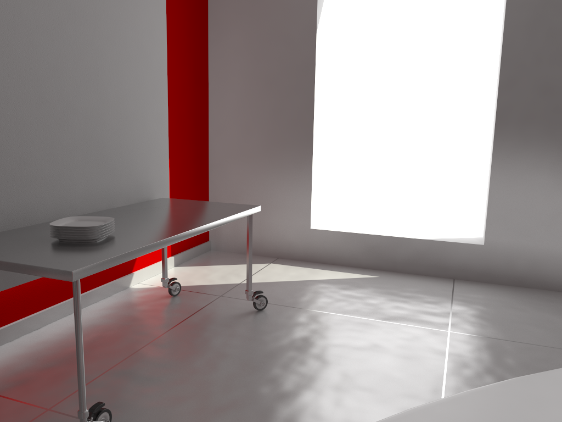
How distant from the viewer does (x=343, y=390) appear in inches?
85.7

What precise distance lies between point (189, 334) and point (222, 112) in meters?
2.28

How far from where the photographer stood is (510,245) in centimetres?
369

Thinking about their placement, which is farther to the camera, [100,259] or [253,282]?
[253,282]

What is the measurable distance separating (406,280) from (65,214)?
2.53m

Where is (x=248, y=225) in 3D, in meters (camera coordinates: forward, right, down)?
(2.97, -0.20, 0.09)

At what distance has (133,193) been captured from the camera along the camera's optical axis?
303cm

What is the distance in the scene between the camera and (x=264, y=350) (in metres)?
2.55

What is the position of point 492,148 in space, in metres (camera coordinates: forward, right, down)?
(3.75, 1.63, -0.48)

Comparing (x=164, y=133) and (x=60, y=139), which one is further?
(x=164, y=133)

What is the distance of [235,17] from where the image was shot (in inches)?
165

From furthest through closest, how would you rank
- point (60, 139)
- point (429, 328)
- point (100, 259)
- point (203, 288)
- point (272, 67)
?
point (272, 67) > point (203, 288) > point (429, 328) > point (60, 139) > point (100, 259)

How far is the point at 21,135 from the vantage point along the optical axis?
2240mm

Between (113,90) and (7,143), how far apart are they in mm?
774

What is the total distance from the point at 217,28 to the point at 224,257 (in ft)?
6.63

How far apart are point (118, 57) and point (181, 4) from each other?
4.34ft

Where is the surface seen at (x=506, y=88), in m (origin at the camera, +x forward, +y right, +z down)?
(3.54, 1.64, -0.89)

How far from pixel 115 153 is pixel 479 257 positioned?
9.09 ft

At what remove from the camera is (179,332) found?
2.76m

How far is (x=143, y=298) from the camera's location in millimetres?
3302

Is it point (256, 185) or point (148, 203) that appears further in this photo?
point (256, 185)

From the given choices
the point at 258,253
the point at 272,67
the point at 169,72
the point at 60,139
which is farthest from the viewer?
the point at 258,253

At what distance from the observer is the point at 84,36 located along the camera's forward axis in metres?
2.55
